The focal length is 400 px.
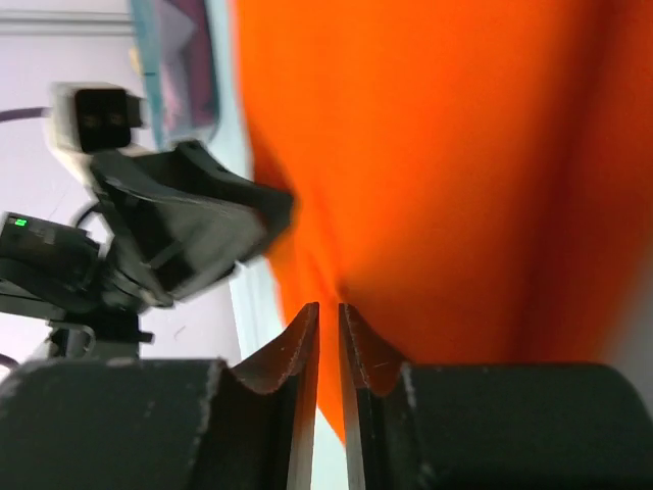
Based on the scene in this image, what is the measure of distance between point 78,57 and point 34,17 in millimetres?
78

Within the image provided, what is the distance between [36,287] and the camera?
0.30m

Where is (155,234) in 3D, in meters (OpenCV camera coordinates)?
(-0.103, -0.008, 0.233)

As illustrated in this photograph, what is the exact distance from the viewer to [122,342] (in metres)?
0.35

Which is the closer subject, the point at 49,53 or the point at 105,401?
the point at 105,401

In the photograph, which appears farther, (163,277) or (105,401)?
(163,277)

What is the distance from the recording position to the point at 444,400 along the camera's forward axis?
1.45 inches

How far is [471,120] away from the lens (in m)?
0.11

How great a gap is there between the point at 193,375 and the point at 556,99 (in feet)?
0.32

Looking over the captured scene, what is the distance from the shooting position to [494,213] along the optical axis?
0.361 ft

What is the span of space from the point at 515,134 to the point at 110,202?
0.22 metres

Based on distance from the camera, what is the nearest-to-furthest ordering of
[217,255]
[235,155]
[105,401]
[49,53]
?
[105,401] → [217,255] → [235,155] → [49,53]

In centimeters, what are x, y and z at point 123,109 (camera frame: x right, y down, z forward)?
(-14.7, -9.8, 28.0)

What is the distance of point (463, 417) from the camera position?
36 millimetres

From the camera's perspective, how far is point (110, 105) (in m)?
0.27

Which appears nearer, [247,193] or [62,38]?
[247,193]

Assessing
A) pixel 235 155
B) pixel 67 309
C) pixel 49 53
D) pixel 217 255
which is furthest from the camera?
pixel 49 53

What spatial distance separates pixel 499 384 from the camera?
1.47 inches

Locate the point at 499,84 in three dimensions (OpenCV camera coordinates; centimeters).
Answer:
(4.2, -4.1, 10.0)

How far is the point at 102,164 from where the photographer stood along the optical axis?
22.9 cm

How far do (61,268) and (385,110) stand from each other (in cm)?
29.1

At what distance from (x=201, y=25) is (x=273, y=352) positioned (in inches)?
16.75

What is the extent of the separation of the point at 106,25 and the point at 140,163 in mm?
658
